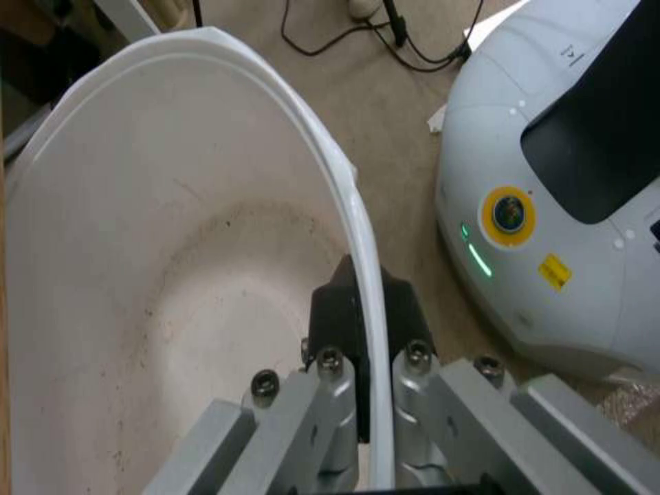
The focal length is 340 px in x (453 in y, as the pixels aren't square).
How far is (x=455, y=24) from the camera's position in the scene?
1.010 m

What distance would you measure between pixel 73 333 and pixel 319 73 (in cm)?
101.5

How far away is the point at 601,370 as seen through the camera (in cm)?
57.6

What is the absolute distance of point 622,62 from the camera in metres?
0.499

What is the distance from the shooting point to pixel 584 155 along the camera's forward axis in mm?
548

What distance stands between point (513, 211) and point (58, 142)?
589mm

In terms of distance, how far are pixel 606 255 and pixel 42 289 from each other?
26.51 inches

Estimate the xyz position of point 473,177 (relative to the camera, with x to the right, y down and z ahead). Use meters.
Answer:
(0.268, -0.097, 0.611)

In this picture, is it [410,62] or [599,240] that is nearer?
[599,240]

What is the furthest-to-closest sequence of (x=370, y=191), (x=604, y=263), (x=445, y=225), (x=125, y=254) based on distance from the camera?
(x=370, y=191) → (x=445, y=225) → (x=604, y=263) → (x=125, y=254)

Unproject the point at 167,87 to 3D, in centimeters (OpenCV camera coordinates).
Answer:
(-8.8, -6.7, 18.7)

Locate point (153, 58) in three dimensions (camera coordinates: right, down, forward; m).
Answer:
(-0.091, -0.075, 0.177)

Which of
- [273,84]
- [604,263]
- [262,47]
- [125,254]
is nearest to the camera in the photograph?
[273,84]

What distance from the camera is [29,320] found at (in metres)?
0.204

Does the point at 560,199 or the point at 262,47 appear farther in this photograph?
the point at 262,47

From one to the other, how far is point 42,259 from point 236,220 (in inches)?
4.63

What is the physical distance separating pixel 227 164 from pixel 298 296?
0.076 m

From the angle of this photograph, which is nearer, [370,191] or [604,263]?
[604,263]

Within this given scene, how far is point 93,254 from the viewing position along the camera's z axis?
225 mm

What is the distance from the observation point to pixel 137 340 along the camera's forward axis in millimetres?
236

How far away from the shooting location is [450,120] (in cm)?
67.1

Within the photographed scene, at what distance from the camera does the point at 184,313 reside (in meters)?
0.238

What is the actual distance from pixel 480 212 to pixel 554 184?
0.118 metres
